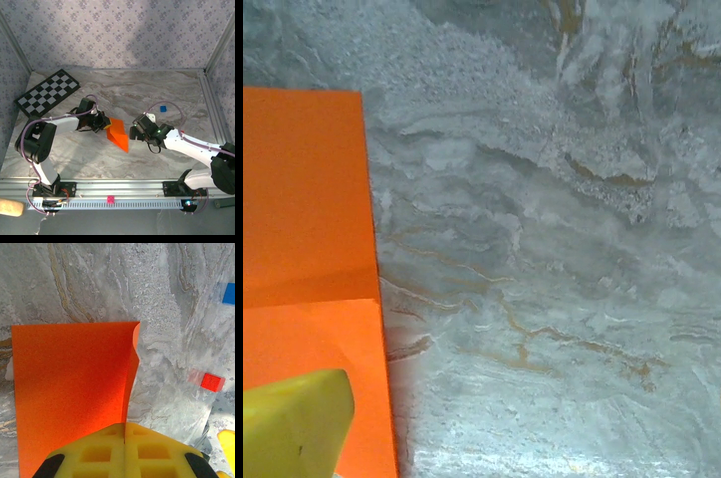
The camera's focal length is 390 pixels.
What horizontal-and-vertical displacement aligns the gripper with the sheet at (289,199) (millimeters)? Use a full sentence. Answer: Relative to where the gripper currently aims, the sheet at (289,199) lies 109 millimeters to the left and 15 millimeters up.
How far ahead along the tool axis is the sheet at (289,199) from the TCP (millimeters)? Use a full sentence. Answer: To be level with the sheet at (289,199), the gripper must still advance 93 millimeters.
